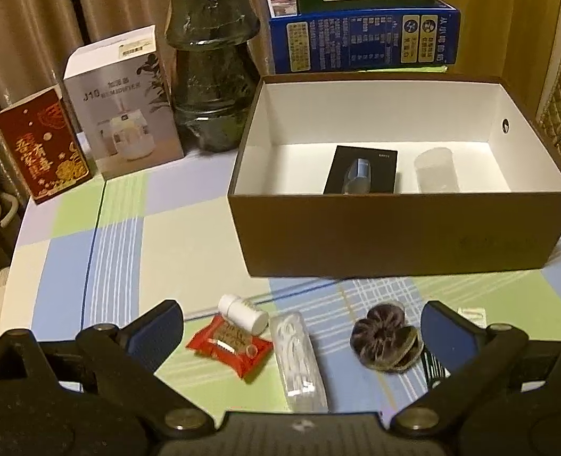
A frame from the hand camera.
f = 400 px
Question: Looking at this photo, what's the depth of the small white bottle near x=242, y=312?
Answer: 37.2 centimetres

Question: What is the true 3D distance from the blue carton near x=364, y=35 to the red packet near x=42, y=147?
Answer: 48.2 centimetres

Question: Quick one: the black packet near x=362, y=171 nearer the lens than the dark scrunchie near x=382, y=339?
Answer: no

Question: Need depth of the red packet near x=42, y=147 from the camera.
Answer: 48.9 centimetres

